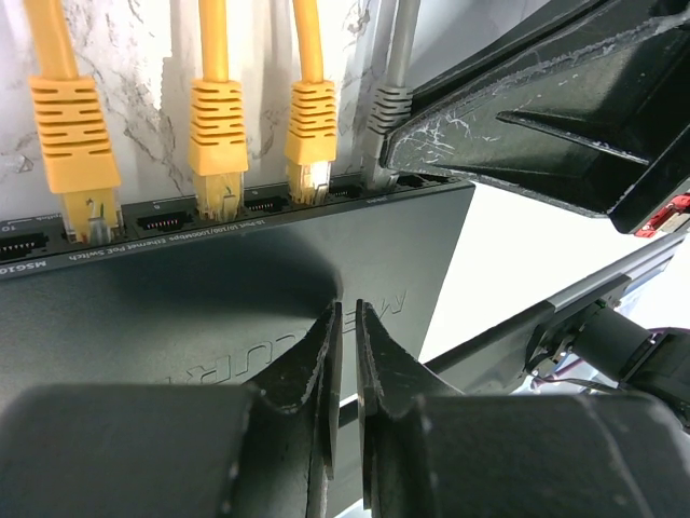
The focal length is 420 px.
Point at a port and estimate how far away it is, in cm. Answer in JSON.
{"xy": [168, 221], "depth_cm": 10.9}
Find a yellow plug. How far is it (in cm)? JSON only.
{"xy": [82, 173], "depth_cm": 8.7}
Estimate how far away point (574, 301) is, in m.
0.424
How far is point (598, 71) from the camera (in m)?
0.118
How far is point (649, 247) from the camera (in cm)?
52.3
